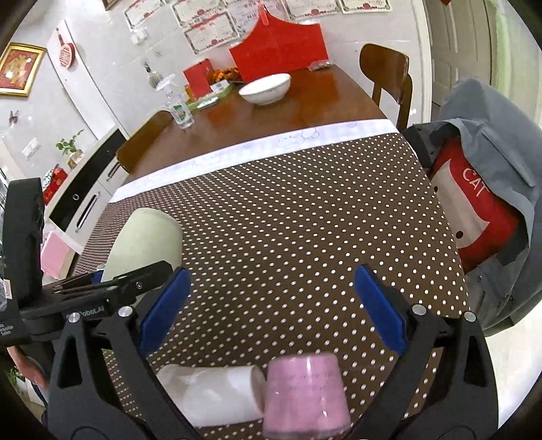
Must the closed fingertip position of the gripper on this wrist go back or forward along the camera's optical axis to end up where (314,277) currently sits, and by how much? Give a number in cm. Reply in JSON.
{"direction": "forward", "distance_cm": 7.8}

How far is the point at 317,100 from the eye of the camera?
488 millimetres

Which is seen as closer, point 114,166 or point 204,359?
point 204,359

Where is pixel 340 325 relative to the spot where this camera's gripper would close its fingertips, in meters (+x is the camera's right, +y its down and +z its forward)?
(0.063, 0.073, 0.037)

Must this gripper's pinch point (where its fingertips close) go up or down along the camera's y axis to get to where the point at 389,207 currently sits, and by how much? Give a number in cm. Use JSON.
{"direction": "up", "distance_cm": 3.7}

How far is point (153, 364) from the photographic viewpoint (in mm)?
184

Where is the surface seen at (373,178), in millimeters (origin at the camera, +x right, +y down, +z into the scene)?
(140, -41, 263)

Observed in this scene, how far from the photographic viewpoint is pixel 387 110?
102.9 centimetres

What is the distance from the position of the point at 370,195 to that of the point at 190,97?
1.099m

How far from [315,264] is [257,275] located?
0.067m

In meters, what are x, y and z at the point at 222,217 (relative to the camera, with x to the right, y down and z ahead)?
(-0.076, 0.014, 0.313)

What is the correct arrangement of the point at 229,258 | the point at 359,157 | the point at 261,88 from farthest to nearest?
1. the point at 261,88
2. the point at 359,157
3. the point at 229,258

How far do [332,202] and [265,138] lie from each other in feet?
0.757

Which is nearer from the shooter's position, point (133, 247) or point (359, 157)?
point (133, 247)

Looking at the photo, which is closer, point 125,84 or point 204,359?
point 204,359

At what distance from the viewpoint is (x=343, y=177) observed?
11.16 inches

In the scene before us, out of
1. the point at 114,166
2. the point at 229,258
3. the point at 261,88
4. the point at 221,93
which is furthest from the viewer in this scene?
the point at 114,166

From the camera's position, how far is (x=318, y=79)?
2.010ft

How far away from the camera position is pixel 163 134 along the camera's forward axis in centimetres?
77.3

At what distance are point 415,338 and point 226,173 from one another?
379 mm

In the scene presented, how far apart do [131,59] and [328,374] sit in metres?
1.562

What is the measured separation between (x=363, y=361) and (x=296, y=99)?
59.7cm

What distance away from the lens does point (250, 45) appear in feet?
2.287

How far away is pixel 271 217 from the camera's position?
11.08 inches

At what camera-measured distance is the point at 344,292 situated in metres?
0.186

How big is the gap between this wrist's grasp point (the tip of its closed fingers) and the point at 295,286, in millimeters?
94

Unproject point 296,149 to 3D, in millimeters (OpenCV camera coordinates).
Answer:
(44, -105, 361)
